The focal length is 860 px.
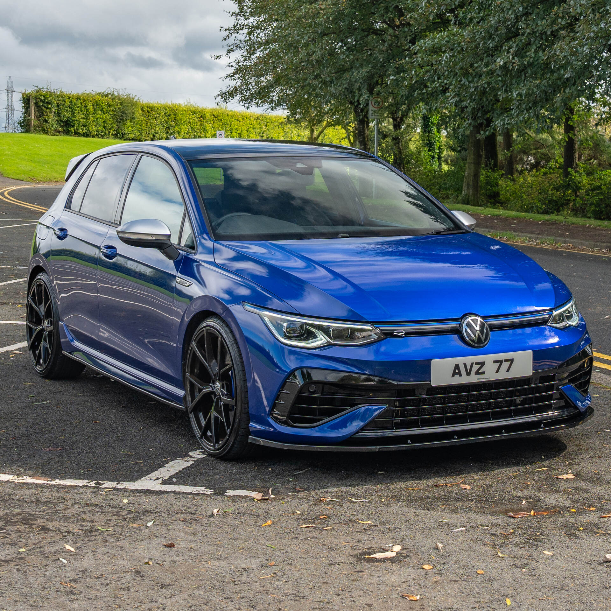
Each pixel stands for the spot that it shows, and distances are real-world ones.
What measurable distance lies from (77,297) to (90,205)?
72 centimetres

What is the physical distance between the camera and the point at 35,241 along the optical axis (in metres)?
6.97

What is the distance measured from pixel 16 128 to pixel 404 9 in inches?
1588

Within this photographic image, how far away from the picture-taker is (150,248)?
5.16 m

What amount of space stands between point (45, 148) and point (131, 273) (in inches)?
1886

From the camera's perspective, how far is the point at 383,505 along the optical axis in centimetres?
392

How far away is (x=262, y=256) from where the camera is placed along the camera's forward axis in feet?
15.0

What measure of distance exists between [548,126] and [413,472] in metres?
16.4

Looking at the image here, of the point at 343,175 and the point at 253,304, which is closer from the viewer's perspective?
the point at 253,304

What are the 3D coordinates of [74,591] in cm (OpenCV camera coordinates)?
(-82, 102, 308)

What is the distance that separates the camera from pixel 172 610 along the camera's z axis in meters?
2.93

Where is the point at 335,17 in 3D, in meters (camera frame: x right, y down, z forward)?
(0.90, -8.53, 25.53)

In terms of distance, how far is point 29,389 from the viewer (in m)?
6.29

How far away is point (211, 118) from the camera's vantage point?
201 feet

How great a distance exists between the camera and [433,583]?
312 cm

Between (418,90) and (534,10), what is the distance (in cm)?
599

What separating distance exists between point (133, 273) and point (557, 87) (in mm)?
14965

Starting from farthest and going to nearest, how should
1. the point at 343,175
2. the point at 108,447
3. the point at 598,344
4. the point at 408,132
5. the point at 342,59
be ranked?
the point at 408,132
the point at 342,59
the point at 598,344
the point at 343,175
the point at 108,447

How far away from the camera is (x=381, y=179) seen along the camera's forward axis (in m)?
5.97

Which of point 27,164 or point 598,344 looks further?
point 27,164

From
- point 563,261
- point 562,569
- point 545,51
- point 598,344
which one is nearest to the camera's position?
point 562,569

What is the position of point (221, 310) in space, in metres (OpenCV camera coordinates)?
(-0.43, 0.02, 4.43)

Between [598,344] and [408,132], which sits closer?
[598,344]
